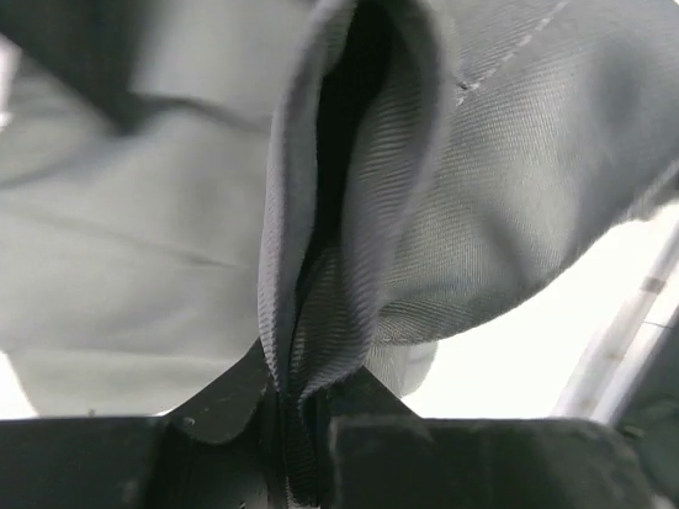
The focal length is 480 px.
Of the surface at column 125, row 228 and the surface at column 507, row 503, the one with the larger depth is the surface at column 125, row 228.
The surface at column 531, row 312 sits 31 cm from the camera.
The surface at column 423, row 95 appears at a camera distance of 10 cm.
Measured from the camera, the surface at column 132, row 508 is 3 cm away.
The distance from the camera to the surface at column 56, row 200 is 23 cm.
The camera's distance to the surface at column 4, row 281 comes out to 25 cm.
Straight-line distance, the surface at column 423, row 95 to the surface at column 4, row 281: 26 cm.
